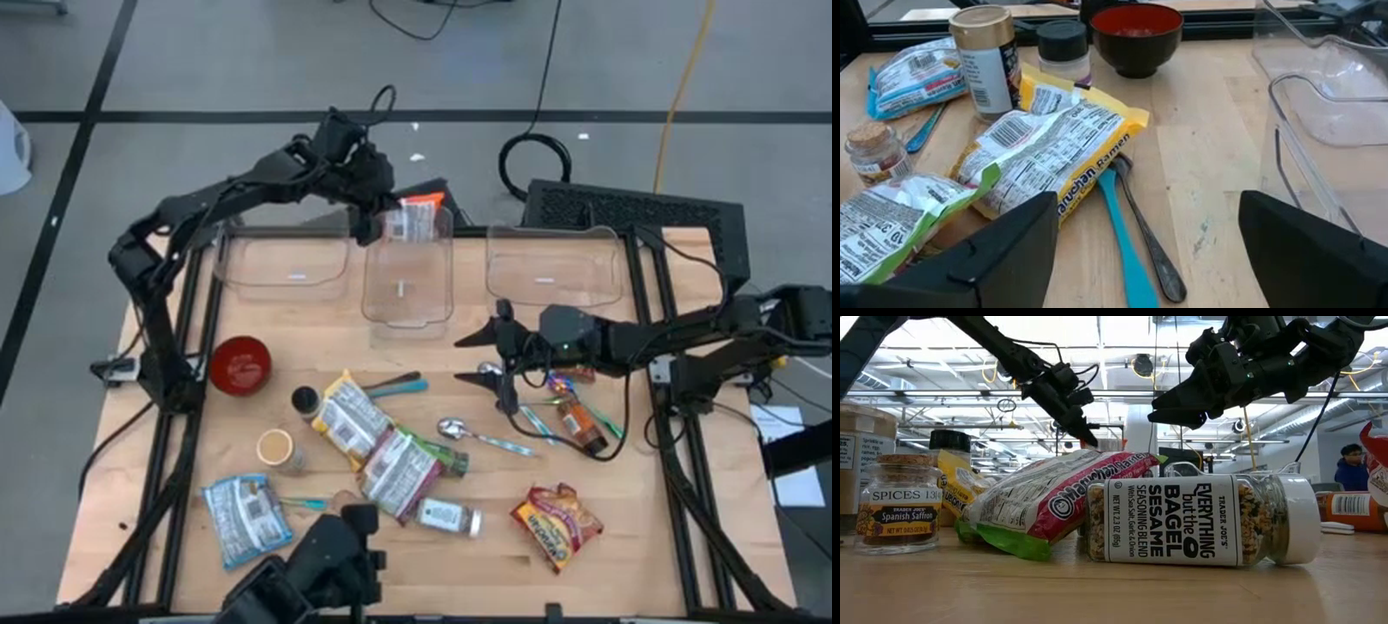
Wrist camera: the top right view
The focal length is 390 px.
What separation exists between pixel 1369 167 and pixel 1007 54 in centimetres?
35.4

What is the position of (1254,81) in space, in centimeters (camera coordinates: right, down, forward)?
(17.2, -8.9, 47.4)

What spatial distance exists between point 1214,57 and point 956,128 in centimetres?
34.4

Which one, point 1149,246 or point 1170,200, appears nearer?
point 1149,246

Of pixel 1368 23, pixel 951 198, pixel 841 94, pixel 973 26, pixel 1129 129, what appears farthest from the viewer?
pixel 1368 23

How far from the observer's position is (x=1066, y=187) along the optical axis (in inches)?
11.32

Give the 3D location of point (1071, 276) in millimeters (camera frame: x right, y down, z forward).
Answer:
(-30, 85, 273)

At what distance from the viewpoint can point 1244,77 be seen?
480 mm

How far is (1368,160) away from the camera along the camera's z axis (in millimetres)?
356

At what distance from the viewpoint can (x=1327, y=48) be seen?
34.4cm

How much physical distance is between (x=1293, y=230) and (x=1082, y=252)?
0.22 meters

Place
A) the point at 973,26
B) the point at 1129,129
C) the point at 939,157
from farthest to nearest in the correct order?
the point at 939,157 → the point at 973,26 → the point at 1129,129

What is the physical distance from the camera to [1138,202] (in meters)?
0.32

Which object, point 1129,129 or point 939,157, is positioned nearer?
point 1129,129

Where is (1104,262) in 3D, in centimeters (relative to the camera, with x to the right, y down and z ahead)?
(-0.7, 7.8, 28.0)

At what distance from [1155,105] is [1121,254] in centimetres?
20.5

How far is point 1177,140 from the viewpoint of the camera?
1.272 ft

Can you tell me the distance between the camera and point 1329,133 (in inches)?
15.13

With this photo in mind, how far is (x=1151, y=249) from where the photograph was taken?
0.28 meters

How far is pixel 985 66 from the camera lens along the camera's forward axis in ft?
1.21

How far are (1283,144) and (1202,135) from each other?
0.16m

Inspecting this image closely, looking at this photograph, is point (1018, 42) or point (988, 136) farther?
point (1018, 42)

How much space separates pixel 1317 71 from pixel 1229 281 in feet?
0.71
